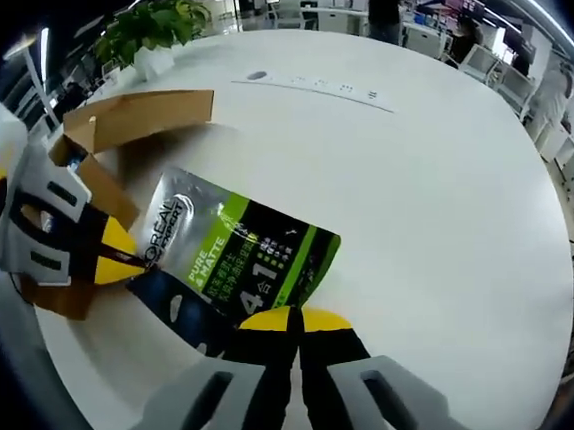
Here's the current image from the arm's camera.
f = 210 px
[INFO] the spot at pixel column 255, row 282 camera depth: 132 mm
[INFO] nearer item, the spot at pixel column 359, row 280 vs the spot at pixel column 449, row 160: the spot at pixel column 359, row 280
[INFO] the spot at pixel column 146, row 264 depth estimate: 141 mm
